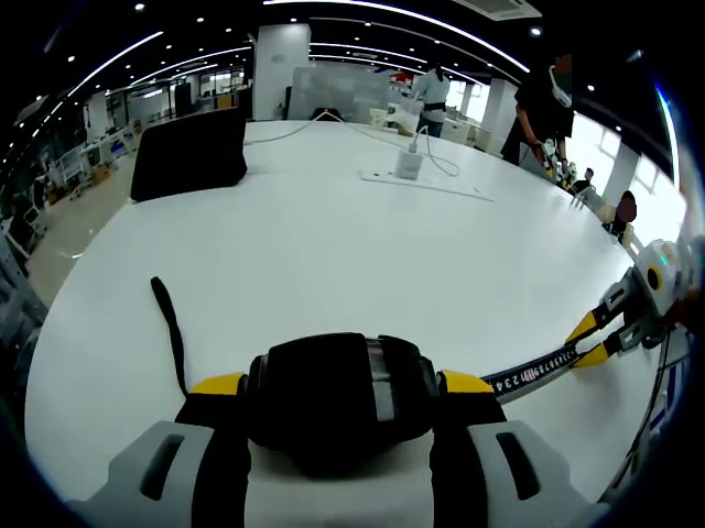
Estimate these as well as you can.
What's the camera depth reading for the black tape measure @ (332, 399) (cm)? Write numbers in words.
seven centimetres

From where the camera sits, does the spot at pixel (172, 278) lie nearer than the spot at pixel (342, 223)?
yep

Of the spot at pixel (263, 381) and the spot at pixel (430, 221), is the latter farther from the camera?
yep

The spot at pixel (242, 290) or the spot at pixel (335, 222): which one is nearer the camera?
the spot at pixel (242, 290)

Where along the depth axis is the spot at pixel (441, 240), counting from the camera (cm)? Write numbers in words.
twenty-eight centimetres

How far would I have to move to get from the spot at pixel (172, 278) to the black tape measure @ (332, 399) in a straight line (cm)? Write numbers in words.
twenty-two centimetres

